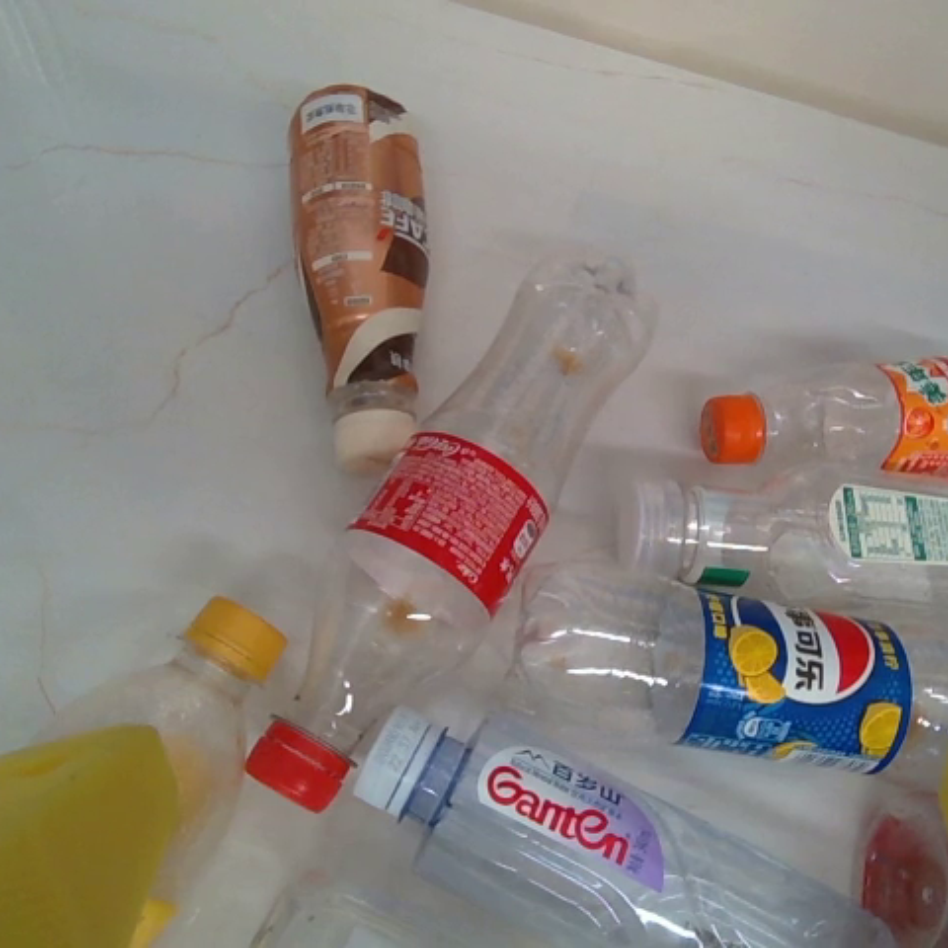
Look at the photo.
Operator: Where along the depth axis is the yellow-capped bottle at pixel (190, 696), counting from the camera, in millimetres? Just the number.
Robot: 242
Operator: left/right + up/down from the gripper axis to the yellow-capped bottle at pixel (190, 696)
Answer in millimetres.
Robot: left by 113, down by 96
